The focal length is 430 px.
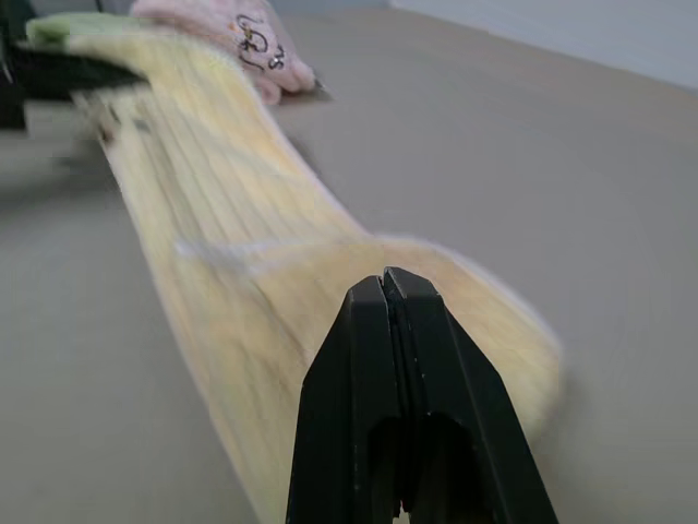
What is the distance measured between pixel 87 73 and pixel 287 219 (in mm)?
153

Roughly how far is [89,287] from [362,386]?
0.641 feet

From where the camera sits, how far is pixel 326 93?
44.3 cm

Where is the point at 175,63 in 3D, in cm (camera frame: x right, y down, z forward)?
(-10.9, -12.5, 27.3)

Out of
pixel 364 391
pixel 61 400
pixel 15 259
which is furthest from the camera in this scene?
pixel 15 259

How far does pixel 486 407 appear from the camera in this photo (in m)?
0.061

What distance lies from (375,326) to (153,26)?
1.211ft

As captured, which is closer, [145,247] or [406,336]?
[406,336]

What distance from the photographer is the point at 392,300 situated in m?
0.081

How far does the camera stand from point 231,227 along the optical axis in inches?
8.31

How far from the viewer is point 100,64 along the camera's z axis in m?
0.256

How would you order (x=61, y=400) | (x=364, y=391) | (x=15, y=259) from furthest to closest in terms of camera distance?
1. (x=15, y=259)
2. (x=61, y=400)
3. (x=364, y=391)

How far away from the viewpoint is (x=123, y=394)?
0.539 ft

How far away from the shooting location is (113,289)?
20.8 cm

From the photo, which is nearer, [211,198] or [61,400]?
[61,400]

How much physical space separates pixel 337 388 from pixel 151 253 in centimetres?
18.0

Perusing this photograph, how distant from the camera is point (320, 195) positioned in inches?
9.82

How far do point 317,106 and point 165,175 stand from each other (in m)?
0.216

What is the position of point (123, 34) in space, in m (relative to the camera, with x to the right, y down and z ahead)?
(-0.144, -0.146, 0.276)

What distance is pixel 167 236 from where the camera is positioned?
214 millimetres

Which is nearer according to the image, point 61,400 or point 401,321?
point 401,321

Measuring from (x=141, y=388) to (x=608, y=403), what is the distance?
0.179m

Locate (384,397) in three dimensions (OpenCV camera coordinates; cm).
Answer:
(0.5, 1.9, 6.1)
